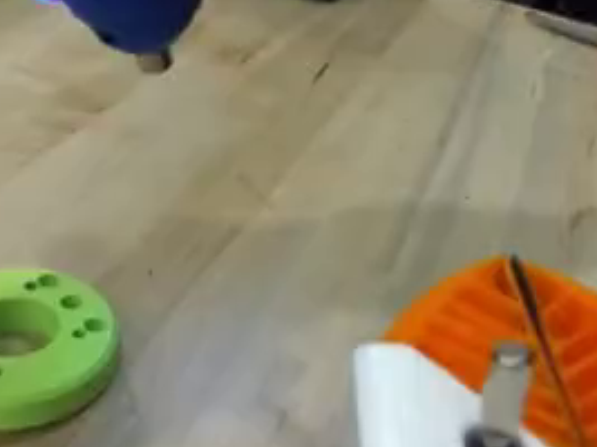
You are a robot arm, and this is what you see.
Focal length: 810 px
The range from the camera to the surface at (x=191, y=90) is 61.3 cm.
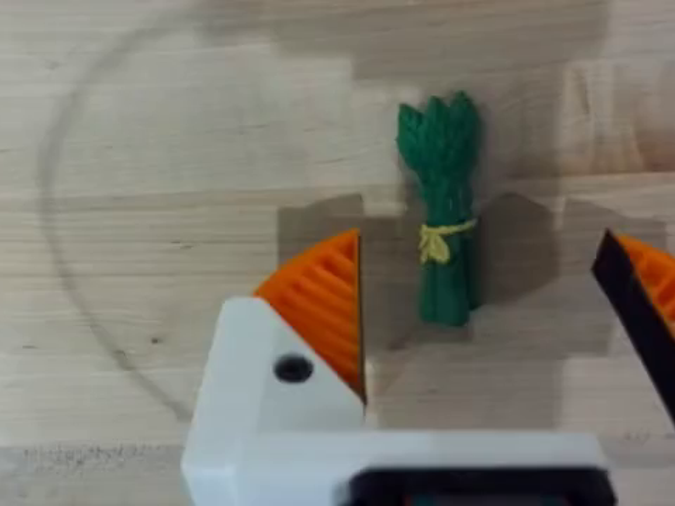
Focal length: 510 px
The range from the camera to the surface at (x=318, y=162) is 16.2 cm.
